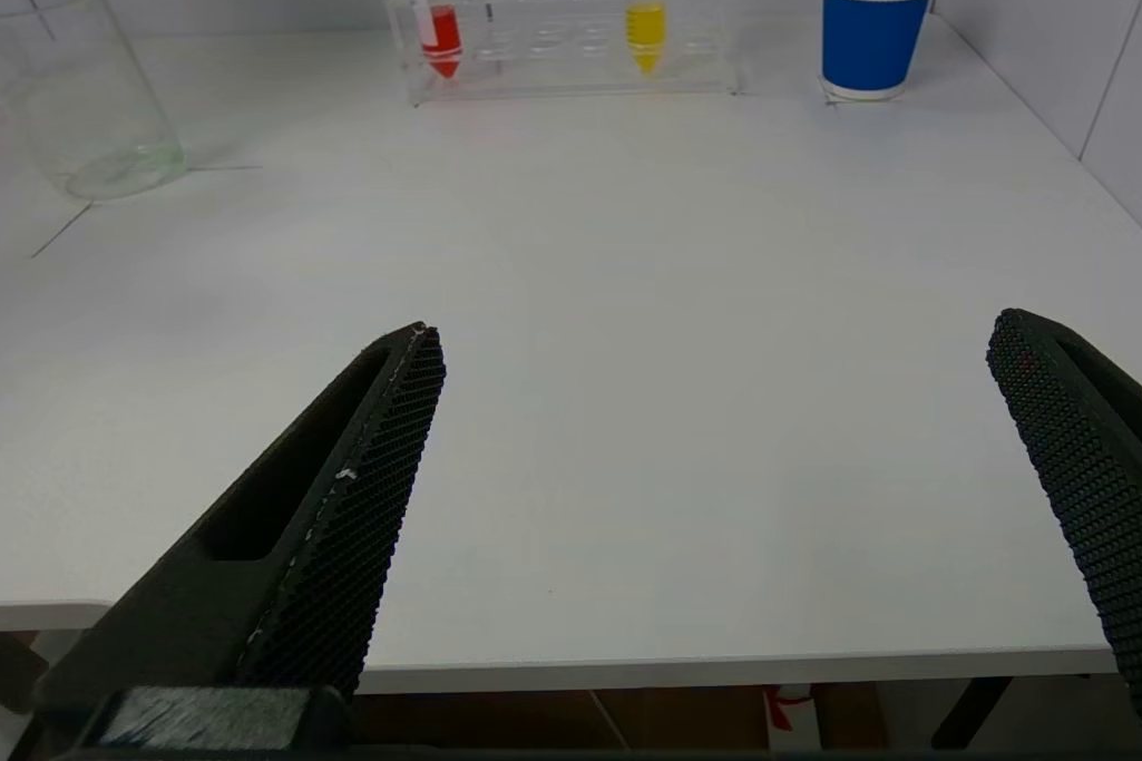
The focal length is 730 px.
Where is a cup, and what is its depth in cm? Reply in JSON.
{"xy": [44, 40], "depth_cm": 36.8}
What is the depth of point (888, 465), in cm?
26.5
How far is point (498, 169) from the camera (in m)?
0.440
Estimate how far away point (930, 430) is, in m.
0.277
